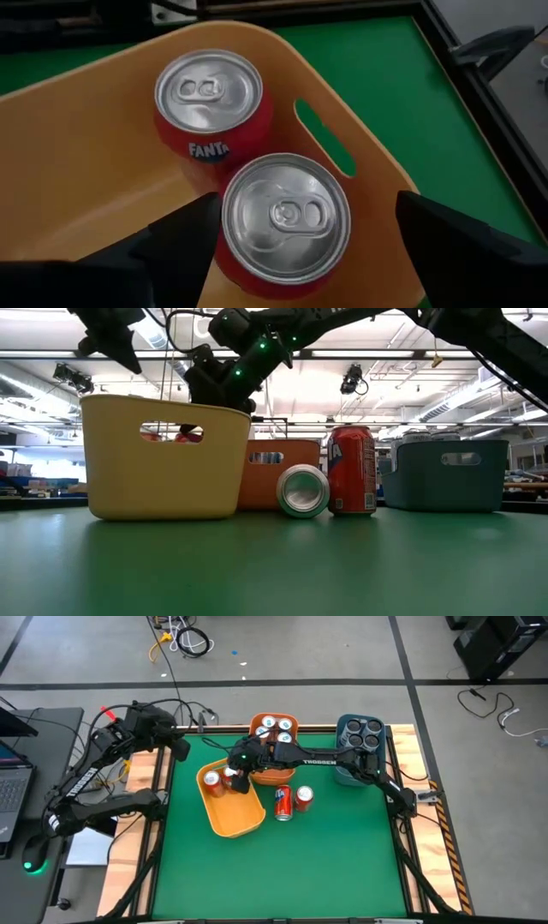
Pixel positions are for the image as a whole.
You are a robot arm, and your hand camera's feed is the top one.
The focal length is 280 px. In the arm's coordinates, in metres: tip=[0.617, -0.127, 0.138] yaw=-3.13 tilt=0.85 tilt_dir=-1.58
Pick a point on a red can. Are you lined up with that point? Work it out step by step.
Red can: at (285, 224)
Spot straight below the gripper: (301, 209)
Offset right in the image ≈ -0.007 m
Offset up in the image ≈ -0.006 m
Image right, in the arm's axes = (cos(yaw), sin(yaw)) = (cos(-3.13), sin(-3.13)) = (-1.000, -0.012)
Image up, in the arm's axes = (-sin(yaw), cos(yaw)) = (0.012, -1.000)
Move = offset right × image right + offset up × image up = -0.007 × (-1.000, -0.012) + (-0.006) × (0.012, -1.000) = (0.007, 0.006) m
Target = tip + move = (0.617, -0.127) + (0.007, 0.006) = (0.624, -0.121) m
Distance to move = √(0.007² + 0.006²) = 0.009 m
Lined up (within 0.02 m)? 0.009 < 0.02, so yes
